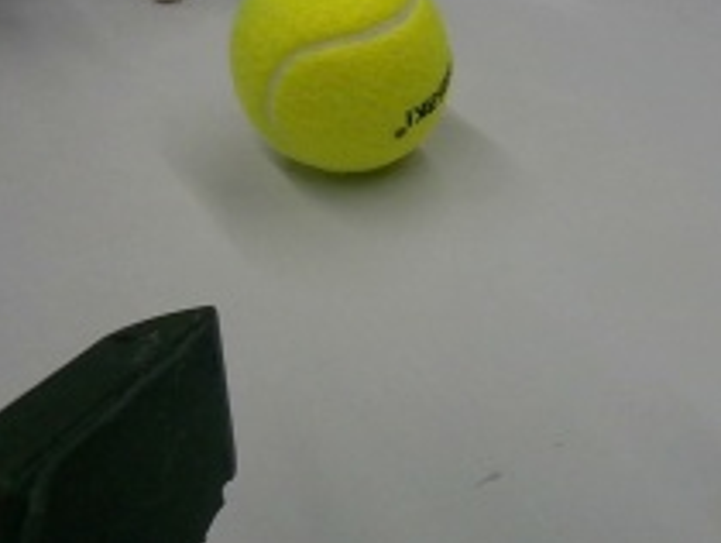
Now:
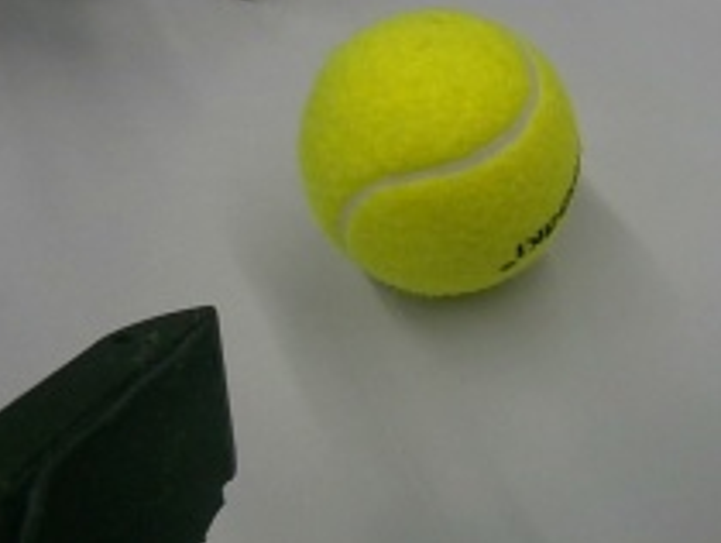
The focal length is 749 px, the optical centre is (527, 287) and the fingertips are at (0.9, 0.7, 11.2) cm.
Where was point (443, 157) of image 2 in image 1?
[348, 29]
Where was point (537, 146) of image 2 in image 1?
[418, 32]
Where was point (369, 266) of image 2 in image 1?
[288, 140]
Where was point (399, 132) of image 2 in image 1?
[315, 12]
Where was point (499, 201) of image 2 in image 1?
[391, 66]
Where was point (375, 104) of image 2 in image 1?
out of view
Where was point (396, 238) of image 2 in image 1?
[313, 97]
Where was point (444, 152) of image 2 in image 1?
[349, 26]
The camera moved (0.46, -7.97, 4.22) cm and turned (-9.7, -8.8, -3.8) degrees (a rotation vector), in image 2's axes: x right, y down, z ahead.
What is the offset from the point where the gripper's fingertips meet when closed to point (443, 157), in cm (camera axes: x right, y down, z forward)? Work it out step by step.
In image 1: (348, 29)
Lens distortion: small
With the camera's turn undone = (348, 29) rotated by (9.7, 8.8, 3.8) degrees = (480, -123)
Shift in y = -123 - 157 = -280 px
Pixels from centre = -123 - 287 = -410 px
Depth = (focal length * move down - pixels from centre * move ahead) / shift = (749 * (-7.97) - (-410) * 4.22) / (-280) = (-5969.53 - (-1730.2)) / (-280) = -4239.33 / (-280) = 15.1 cm
Right of the camera = (x - centre x) * depth / focal length = (443 - 527) * 15.1 / 749 = -1.7 cm
Down from the camera = (y - centre y) * depth / focal length = (157 - 287) * 15.1 / 749 = -2.6 cm
From the fingertips = (right, down, depth) - fingertips = (-1.7, -2.6, 15.1) - (0.9, 0.7, 11.2) = (-2.6, -3.3, 3.9) cm
Would the fingertips close on that exact spot? no
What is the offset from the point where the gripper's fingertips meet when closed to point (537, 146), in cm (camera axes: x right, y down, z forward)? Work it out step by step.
In image 1: (418, 32)
Lens distortion: small
With the camera's turn undone = (418, 32) rotated by (9.7, 8.8, 3.8) degrees = (553, -120)
Shift in y = -120 - 146 = -266 px
Pixels from centre = -120 - 287 = -407 px
Depth = (focal length * move down - pixels from centre * move ahead) / shift = (749 * (-7.97) - (-407) * 4.22) / (-266) = (-5969.53 - (-1717.54)) / (-266) = -4251.99 / (-266) = 16.0 cm
Right of the camera = (x - centre x) * depth / focal length = (537 - 527) * 16.0 / 749 = 0.2 cm
Down from the camera = (y - centre y) * depth / focal length = (146 - 287) * 16.0 / 749 = -3.0 cm
From the fingertips = (right, down, depth) - fingertips = (0.2, -3.0, 16.0) - (0.9, 0.7, 11.2) = (-0.7, -3.7, 4.8) cm
Would the fingertips close on that exact spot? no
